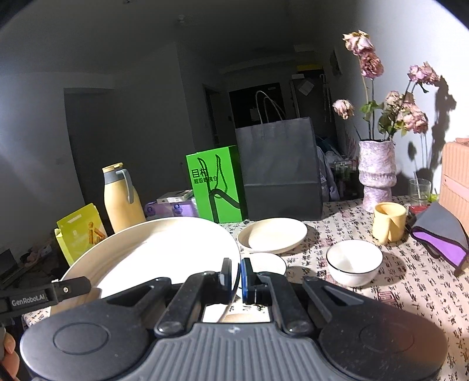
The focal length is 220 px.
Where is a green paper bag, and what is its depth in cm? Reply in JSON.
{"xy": [214, 170], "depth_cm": 77.3}
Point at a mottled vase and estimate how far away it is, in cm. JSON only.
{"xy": [377, 161], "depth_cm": 57.0}
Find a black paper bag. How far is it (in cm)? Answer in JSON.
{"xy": [277, 152], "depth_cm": 67.3}
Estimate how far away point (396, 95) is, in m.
0.520
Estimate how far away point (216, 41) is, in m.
2.806
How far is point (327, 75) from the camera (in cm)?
241.0
